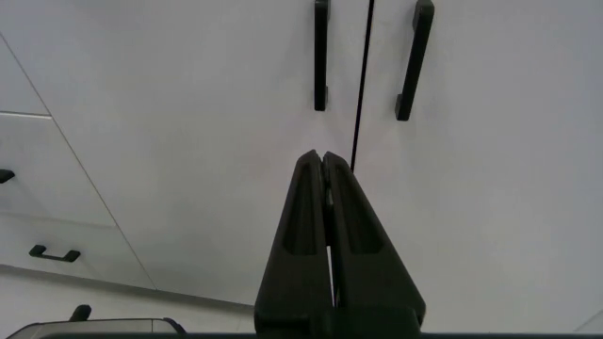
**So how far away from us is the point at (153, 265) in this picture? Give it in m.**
0.58 m.

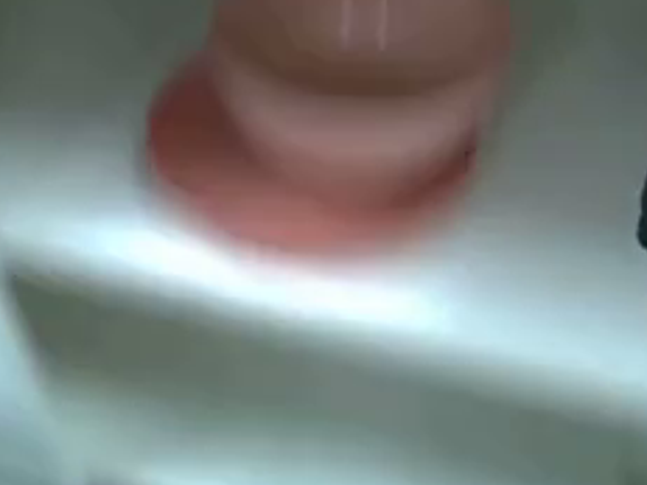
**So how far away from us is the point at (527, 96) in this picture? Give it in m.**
0.45 m.

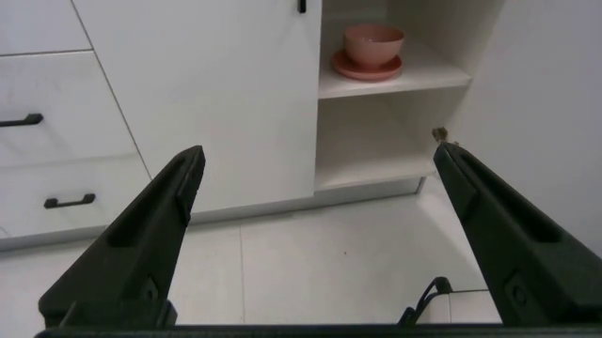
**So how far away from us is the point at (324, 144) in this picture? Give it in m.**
0.93 m.

